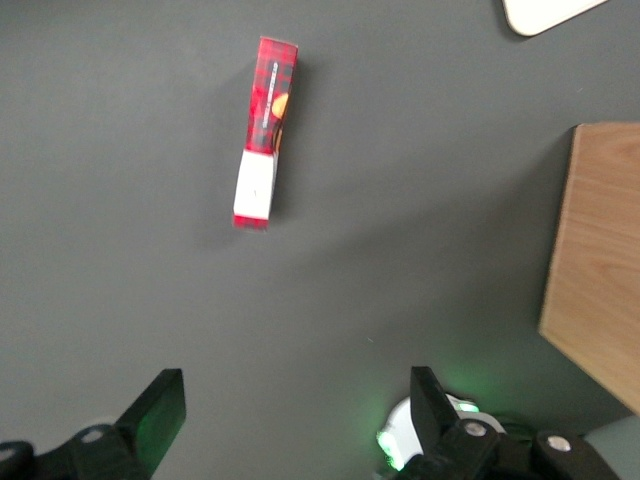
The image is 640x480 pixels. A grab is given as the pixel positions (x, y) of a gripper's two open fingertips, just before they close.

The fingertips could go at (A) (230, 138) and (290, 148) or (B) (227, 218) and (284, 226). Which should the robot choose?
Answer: A

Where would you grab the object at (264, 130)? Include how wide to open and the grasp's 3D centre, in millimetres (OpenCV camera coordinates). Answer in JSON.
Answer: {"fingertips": [[239, 133], [284, 143]], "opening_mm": 54, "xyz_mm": [-72, -126, 457]}

